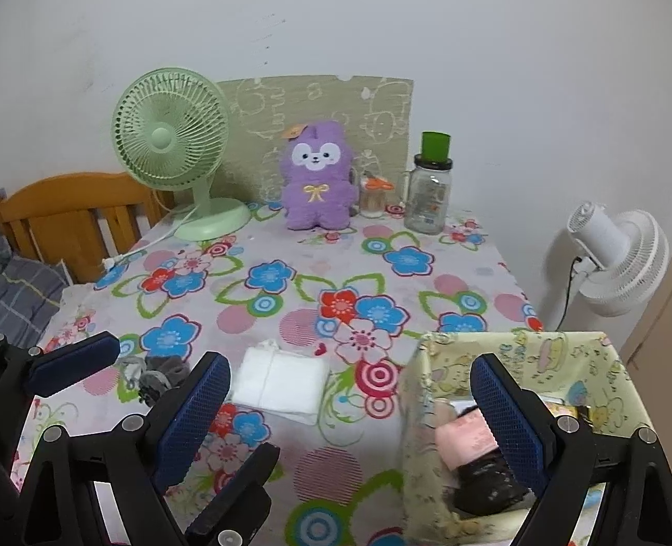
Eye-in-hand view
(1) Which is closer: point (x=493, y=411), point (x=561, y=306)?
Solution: point (x=493, y=411)
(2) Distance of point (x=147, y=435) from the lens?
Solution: about 6.6 cm
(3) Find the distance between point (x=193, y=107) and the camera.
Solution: about 40.5 cm
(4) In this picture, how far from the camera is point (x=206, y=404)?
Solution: about 9.2 cm
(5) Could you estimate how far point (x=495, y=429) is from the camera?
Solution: about 8.6 cm
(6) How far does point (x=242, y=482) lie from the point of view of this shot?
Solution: about 8.6 cm
